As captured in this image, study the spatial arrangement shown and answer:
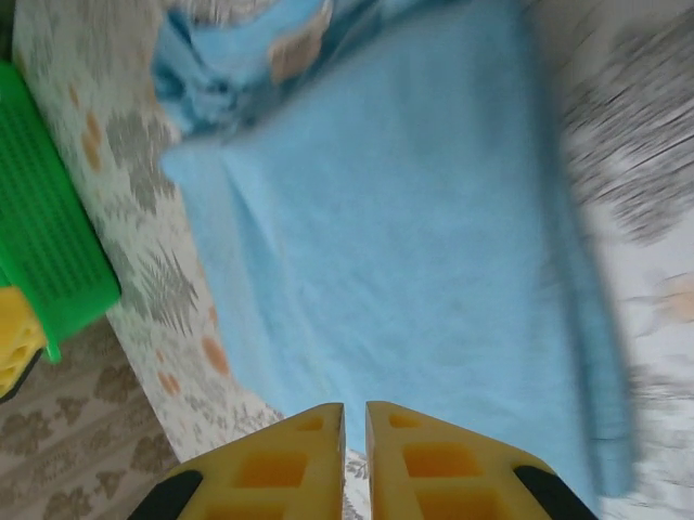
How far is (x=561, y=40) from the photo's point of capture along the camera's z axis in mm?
117

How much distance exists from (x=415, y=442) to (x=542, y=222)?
85 mm

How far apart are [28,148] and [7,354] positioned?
396 mm

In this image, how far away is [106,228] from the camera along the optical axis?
1.565 ft

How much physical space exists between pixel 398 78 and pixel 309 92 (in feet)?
0.11

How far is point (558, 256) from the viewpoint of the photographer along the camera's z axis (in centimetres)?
12.8

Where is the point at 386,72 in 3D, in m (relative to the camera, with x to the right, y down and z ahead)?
(0.011, -0.055, 0.123)

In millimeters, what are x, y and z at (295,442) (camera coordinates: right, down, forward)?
(-9, 31, 71)

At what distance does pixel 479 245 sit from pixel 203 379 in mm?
387

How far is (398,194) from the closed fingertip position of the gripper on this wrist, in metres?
0.07

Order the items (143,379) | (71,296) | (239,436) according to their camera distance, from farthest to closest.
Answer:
(143,379), (71,296), (239,436)

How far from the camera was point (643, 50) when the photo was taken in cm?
10.6

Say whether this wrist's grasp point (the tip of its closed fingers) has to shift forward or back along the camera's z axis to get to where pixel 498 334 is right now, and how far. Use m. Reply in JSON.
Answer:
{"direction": "forward", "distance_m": 0.052}

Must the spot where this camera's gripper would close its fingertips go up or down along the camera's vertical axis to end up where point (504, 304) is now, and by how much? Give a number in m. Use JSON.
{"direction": "up", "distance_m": 0.020}

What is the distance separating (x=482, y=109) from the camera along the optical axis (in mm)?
119

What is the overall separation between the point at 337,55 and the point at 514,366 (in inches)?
4.92

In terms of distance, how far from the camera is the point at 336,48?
6.09 inches

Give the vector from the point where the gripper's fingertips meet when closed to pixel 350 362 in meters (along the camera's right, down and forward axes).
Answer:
(-0.001, 0.008, 0.088)

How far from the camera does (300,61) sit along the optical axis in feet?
0.59

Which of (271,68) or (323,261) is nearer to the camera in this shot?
(323,261)

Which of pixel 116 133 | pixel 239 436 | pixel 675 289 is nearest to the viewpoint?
pixel 675 289

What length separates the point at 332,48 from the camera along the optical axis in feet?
0.52

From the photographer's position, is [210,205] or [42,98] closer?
[210,205]

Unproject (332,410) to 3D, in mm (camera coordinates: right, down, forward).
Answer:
(-4, 30, 84)

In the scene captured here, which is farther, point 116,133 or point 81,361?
point 81,361

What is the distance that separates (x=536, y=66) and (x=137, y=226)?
388mm

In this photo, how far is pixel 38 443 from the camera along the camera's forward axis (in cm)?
64.2
